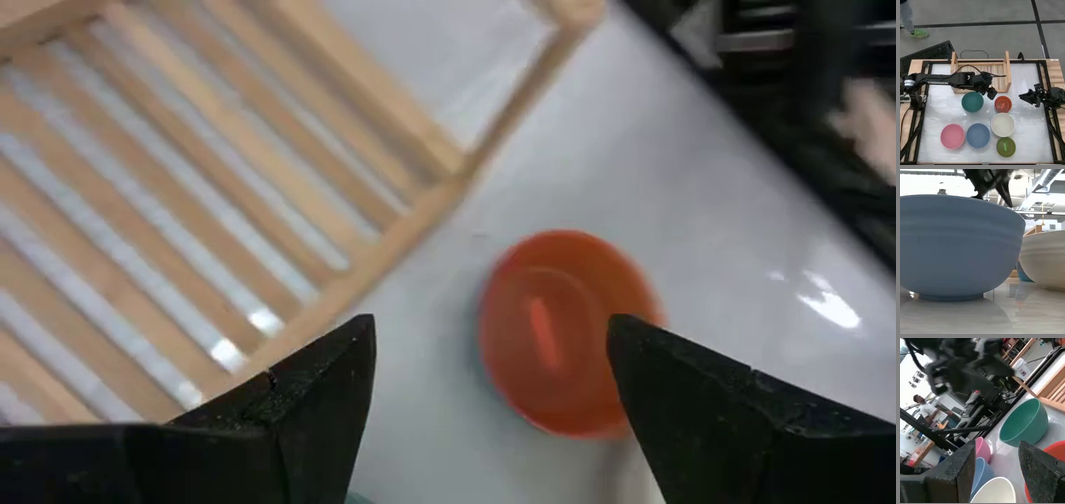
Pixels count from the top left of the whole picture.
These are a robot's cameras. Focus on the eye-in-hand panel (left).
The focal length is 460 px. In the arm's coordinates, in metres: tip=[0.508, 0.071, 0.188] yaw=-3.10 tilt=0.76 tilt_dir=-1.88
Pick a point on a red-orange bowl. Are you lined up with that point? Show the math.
Red-orange bowl: at (568, 329)
Where the gripper would land if it went straight down: (379, 388)
Gap right in the picture ≈ 0.125 m
Gap up in the picture ≈ 0.041 m
Picture right, in the arm's axes = (cos(yaw), sin(yaw)) = (cos(-3.10), sin(-3.10)) = (-0.999, -0.042)
Picture up, in the arm's axes = (-sin(yaw), cos(yaw)) = (0.042, -0.999)
Move = gap right · picture right + gap up · picture up = 0.125 · (-0.999, -0.042) + 0.041 · (0.042, -0.999) = (-0.123, -0.046) m
New position = tip + move = (0.508, 0.071) + (-0.123, -0.046) = (0.385, 0.025) m
Length of the move = √((-0.123)² + (-0.046)²) = 0.131 m
Lined up (within 0.02 m)? 0.131 ≥ 0.02, so no
